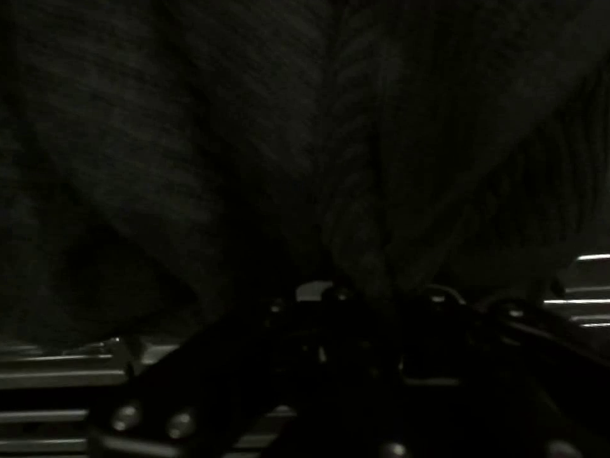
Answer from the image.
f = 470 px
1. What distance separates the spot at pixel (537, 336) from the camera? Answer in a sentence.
The spot at pixel (537, 336) appears at a camera distance of 11 cm.
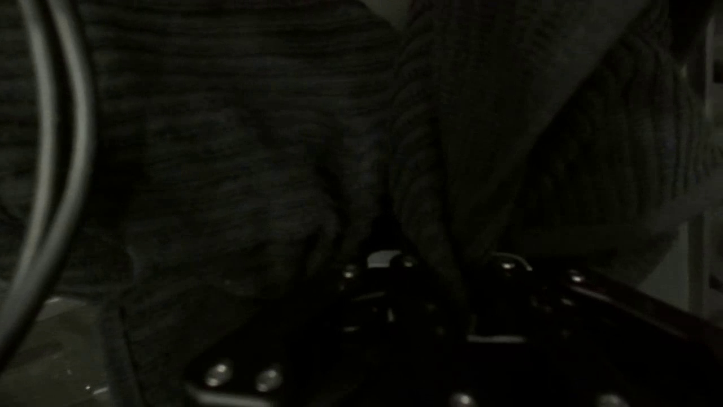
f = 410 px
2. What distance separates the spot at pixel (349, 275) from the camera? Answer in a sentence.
The spot at pixel (349, 275) appears at a camera distance of 12 cm.
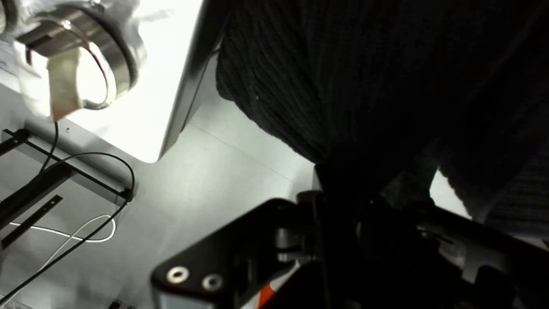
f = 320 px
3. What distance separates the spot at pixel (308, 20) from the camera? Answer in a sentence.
The spot at pixel (308, 20) appears at a camera distance of 14 cm.
